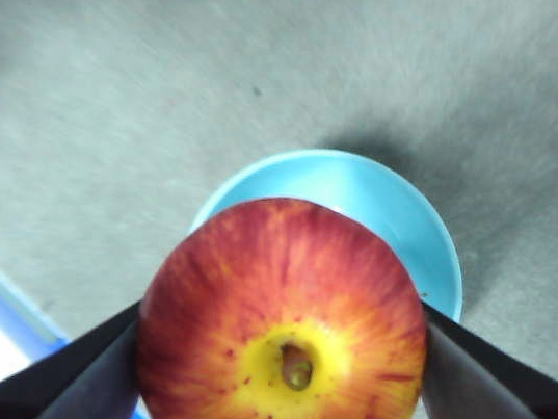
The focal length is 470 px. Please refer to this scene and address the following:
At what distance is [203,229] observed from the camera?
0.343 ft

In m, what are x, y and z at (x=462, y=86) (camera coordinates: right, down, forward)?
(0.094, -0.063, 0.241)

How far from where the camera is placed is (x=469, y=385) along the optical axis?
0.311 feet

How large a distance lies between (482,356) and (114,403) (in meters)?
0.079

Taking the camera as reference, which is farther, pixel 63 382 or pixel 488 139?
pixel 488 139

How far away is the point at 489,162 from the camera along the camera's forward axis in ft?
0.789

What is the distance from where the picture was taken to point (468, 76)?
241 mm

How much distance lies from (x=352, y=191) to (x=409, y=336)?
127 mm

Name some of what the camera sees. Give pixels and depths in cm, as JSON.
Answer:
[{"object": "empty bowl", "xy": [400, 223], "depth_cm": 21.7}, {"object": "apple", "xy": [283, 334], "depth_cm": 9.4}]

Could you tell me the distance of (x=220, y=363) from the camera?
9.3 cm

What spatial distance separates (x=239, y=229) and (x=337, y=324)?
2.9cm

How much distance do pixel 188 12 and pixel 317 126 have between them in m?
0.096

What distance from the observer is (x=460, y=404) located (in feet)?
0.323

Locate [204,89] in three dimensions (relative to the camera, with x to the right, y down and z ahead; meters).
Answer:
(-0.041, -0.066, 0.262)

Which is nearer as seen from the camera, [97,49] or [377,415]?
[377,415]

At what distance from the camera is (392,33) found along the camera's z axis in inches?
9.70

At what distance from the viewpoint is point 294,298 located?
0.310 ft

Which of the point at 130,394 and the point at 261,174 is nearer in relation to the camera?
the point at 130,394
